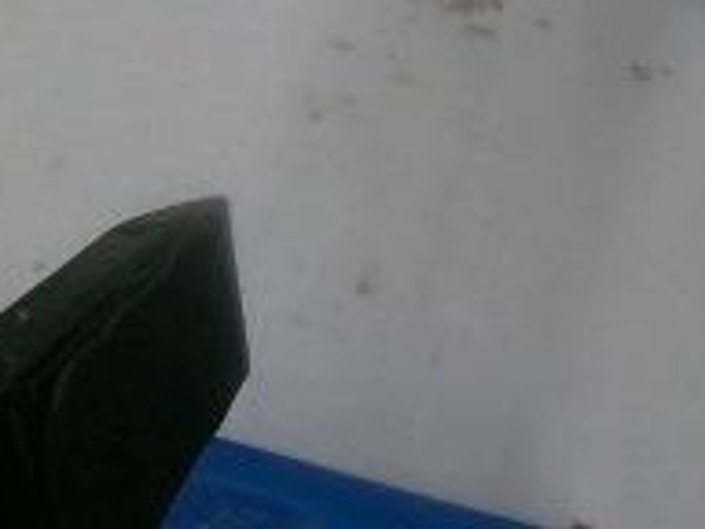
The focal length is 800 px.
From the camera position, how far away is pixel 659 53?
0.29 m

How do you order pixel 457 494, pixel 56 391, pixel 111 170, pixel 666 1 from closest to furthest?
pixel 56 391
pixel 666 1
pixel 457 494
pixel 111 170

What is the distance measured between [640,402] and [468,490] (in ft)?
0.27

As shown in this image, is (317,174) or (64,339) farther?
(317,174)

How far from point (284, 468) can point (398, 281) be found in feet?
0.30

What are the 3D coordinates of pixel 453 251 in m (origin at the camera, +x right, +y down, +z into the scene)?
(0.042, -0.005, 0.329)

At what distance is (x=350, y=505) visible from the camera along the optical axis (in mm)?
326

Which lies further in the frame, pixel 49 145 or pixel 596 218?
pixel 49 145

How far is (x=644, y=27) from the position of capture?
29.4cm

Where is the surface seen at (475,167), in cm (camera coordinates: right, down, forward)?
(5.1, -4.0, 32.3)

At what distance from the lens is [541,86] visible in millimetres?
310

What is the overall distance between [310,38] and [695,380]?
0.21m

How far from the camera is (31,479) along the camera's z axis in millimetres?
69

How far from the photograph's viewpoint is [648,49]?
0.29m

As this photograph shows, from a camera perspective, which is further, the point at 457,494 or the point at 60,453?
the point at 457,494

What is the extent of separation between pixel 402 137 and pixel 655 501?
0.591ft

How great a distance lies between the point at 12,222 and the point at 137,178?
0.07m

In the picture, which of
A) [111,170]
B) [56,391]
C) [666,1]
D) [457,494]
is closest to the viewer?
[56,391]

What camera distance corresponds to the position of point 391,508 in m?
0.33

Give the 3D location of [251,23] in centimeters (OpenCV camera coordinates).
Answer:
(-4.2, -10.4, 35.2)

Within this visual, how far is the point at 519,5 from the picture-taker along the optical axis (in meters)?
0.31

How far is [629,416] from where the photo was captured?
1.015 ft

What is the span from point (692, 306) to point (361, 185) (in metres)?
0.14
